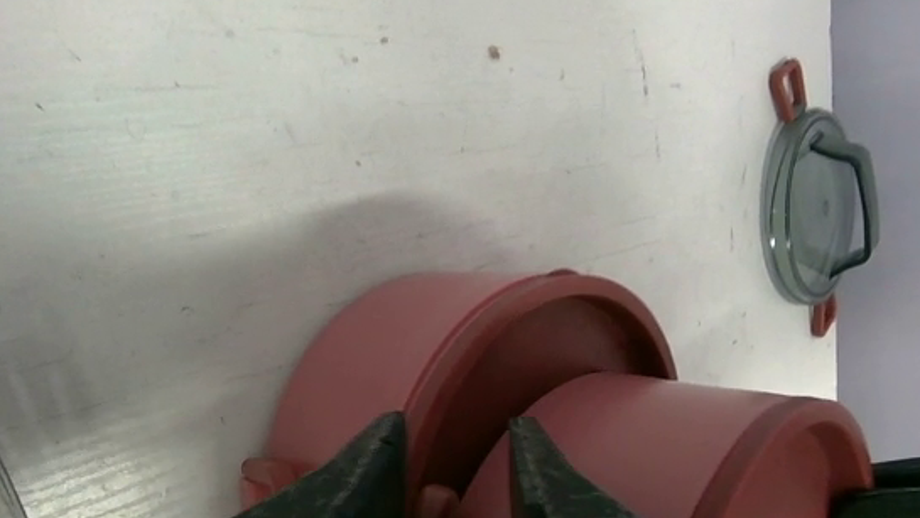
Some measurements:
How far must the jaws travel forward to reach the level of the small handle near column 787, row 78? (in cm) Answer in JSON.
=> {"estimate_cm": 36.4}
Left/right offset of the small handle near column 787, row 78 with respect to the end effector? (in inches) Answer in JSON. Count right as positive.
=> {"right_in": 8.6}
